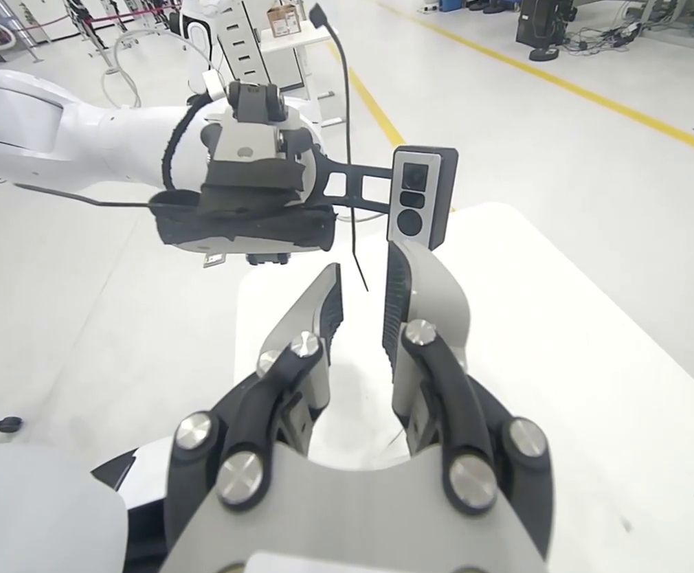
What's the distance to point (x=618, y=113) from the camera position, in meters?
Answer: 1.970 m
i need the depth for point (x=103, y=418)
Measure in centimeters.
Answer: 129.2 cm
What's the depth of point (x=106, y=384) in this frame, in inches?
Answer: 54.6 in
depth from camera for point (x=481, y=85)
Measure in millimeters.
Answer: 2606 mm
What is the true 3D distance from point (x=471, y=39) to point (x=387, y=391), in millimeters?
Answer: 4468 mm
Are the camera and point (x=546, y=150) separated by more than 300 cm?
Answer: Nope
